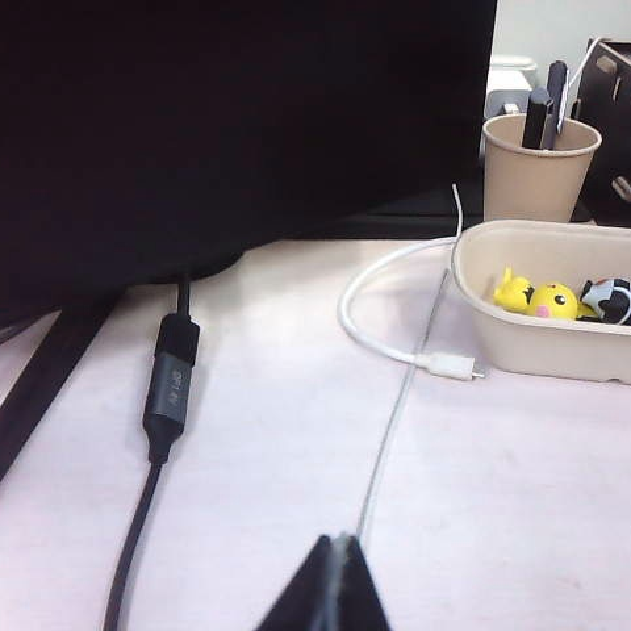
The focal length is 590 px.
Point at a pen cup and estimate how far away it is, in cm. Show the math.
Position in the image: (529, 183)
Edge pixels: (486, 167), (587, 169)
Size in pixels = sqrt((587 - 486)^2 + (169 - 167)^2) = 101 px
Physical size: about 6.3 cm
Distance from the camera = focal length * physical size / size in pixels = 590 * 6.3 / 101 = 36.8 cm
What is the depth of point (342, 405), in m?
0.31
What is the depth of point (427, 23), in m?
0.34
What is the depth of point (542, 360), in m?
0.32
